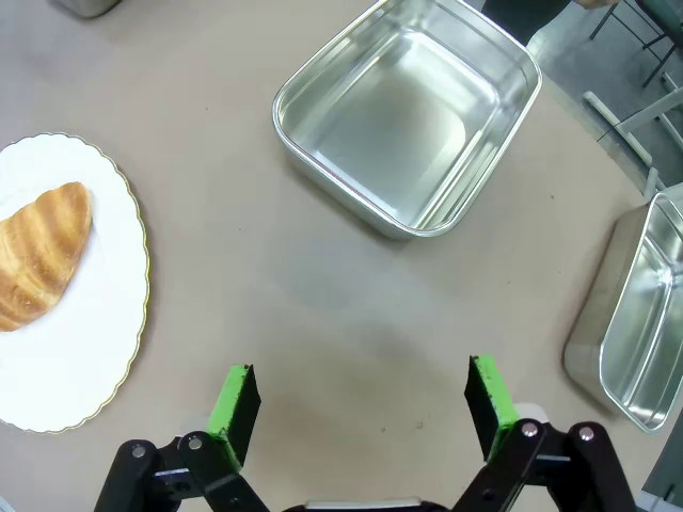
[INFO] the spot at pixel (x=125, y=95) z distance from camera: 25 cm
[INFO] the spot at pixel (x=545, y=194) z distance from camera: 28 cm
[INFO] the spot at pixel (x=86, y=422) z distance from camera: 21 cm
[INFO] the spot at pixel (x=385, y=452) z distance from camera: 24 cm
[INFO] the spot at pixel (x=330, y=235) z distance from camera: 25 cm
[INFO] the spot at pixel (x=556, y=376) z distance from camera: 26 cm
[INFO] distance the spot at pixel (x=385, y=452) to the spot at pixel (x=556, y=376): 15 cm
